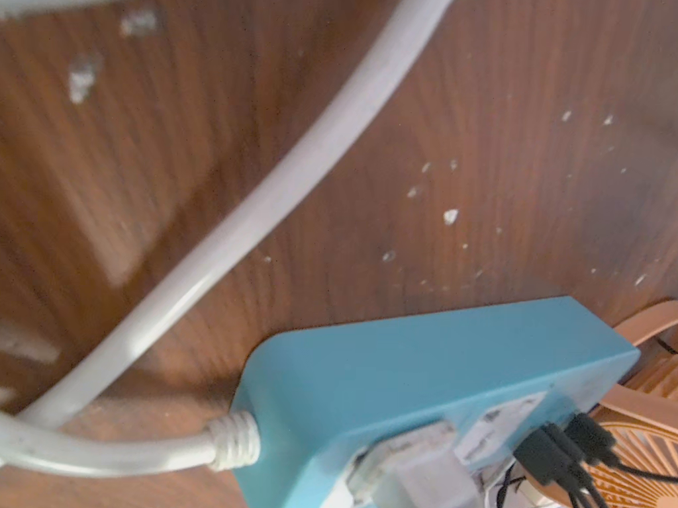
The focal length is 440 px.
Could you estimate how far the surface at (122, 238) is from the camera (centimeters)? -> Depth: 7.5 cm.
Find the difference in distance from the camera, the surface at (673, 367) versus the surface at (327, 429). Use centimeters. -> That's about 20.9 cm.
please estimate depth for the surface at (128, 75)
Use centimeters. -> The depth is 6.1 cm.
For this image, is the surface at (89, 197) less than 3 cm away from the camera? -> Nope
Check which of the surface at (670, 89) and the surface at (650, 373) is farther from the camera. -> It's the surface at (650, 373).
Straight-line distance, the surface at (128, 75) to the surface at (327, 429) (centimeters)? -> approx 7.9 cm
